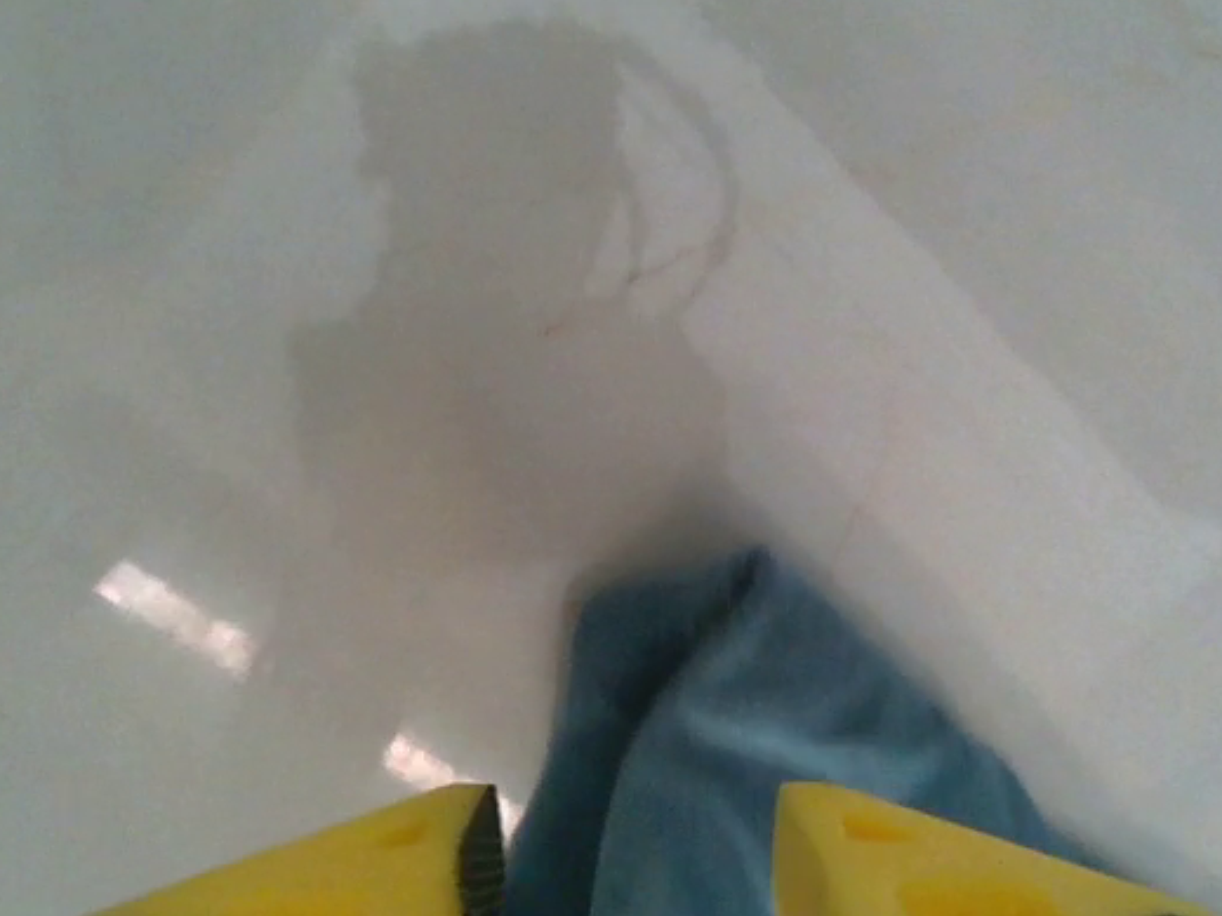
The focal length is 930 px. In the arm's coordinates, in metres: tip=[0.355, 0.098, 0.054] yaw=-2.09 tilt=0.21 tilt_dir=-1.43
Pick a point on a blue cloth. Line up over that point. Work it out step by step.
Blue cloth: at (726, 686)
Spot straight below the gripper: (590, 654)
Gap right in the image ≈ 0.018 m
Gap up in the image ≈ -0.003 m
Image right, in the arm's axes = (cos(yaw), sin(yaw)) = (cos(-2.09), sin(-2.09)) = (-0.496, -0.868)
Image up, in the arm's axes = (-sin(yaw), cos(yaw)) = (0.868, -0.496)
Move = gap right * image right + gap up * image up = 0.018 * (-0.496, -0.868) + (-0.003) * (0.868, -0.496) = (-0.012, -0.014) m
New position = tip + move = (0.355, 0.098) + (-0.012, -0.014) = (0.343, 0.084) m
Distance to move = sqrt((-0.012)^2 + (-0.014)^2) = 0.018 m
Already lined up (within 0.02 m)? 0.018 < 0.02, so yes
